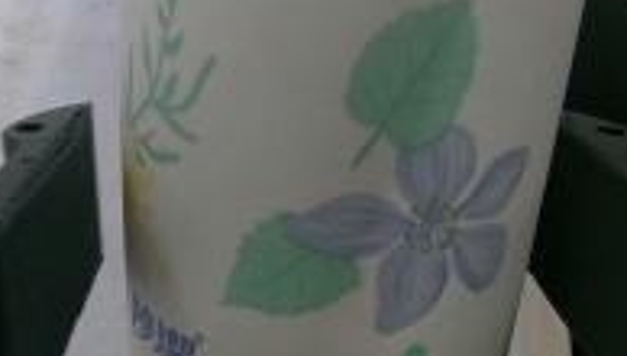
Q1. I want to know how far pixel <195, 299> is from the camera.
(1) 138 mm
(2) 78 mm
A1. 2

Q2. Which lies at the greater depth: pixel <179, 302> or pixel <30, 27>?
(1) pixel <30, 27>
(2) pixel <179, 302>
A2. 1

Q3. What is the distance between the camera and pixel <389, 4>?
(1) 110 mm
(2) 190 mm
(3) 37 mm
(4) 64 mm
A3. 4

